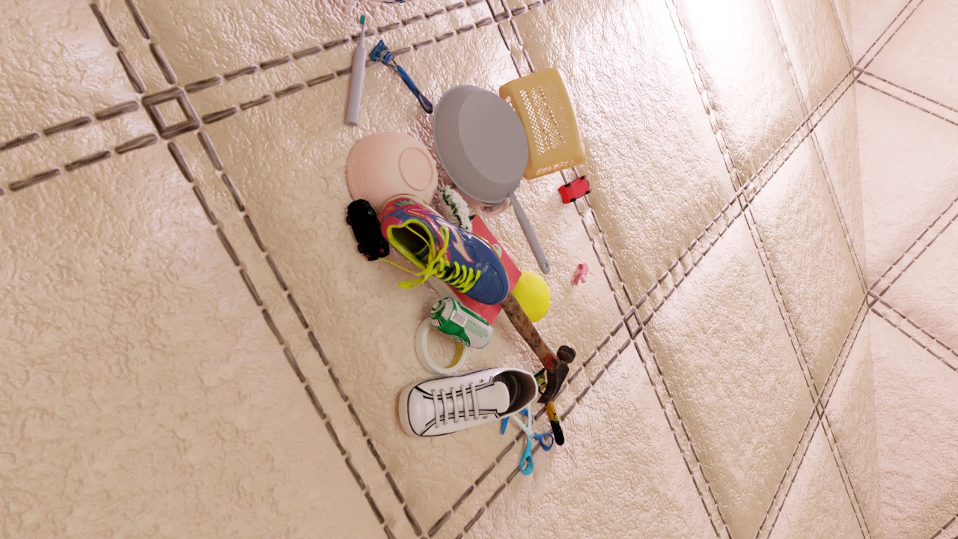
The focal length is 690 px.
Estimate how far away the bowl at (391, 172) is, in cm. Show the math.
Edges: (345, 172), (438, 172)
True size ≈ 14.0 cm
Apparent size = 438 − 345 = 93 px
Distance = focal length × true size / apparent size = 690 × 14.0 / 93 = 103.9 cm
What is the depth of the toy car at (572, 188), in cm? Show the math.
Edges: (560, 197), (589, 182)
True size ≈ 6.4 cm
Apparent size = √((589 − 560)² + (197 − 182)²) = 33 px
Distance = focal length × true size / apparent size = 690 × 6.4 / 33 = 133.8 cm
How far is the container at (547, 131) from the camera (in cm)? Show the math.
Edges: (528, 75), (557, 171)
True size ≈ 18.7 cm
Apparent size = √((557 − 528)² + (171 − 75)²) = 100 px
Distance = focal length × true size / apparent size = 690 × 18.7 / 100 = 129.0 cm
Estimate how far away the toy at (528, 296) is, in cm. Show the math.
Edges: (520, 275), (546, 314)
True size ≈ 8.4 cm
Apparent size = √((546 − 520)² + (314 − 275)²) = 47 px
Distance = focal length × true size / apparent size = 690 × 8.4 / 47 = 123.3 cm
